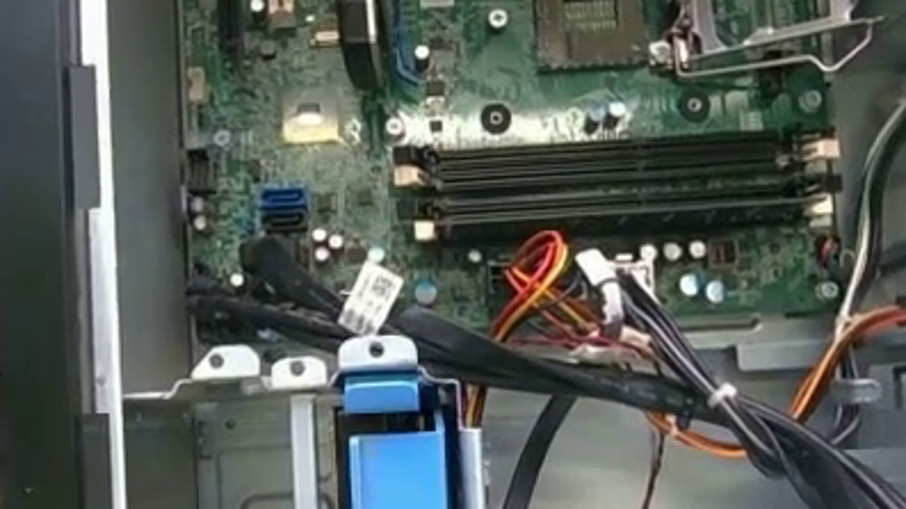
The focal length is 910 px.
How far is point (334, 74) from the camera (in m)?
0.35
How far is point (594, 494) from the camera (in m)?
0.35
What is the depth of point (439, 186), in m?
0.33
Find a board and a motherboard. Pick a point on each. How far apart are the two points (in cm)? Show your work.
Board: at (277, 112), depth ≈ 34.8 cm
Motherboard: at (439, 7), depth ≈ 34.7 cm
Offset in the image plane ≈ 7.4 cm
Depth offset = 34.8 − 34.7 = 0.1 cm
Straight-line distance = √(offset in the image plane² + depth offset²) = √(7.4² + 0.1²) = 7.4 cm
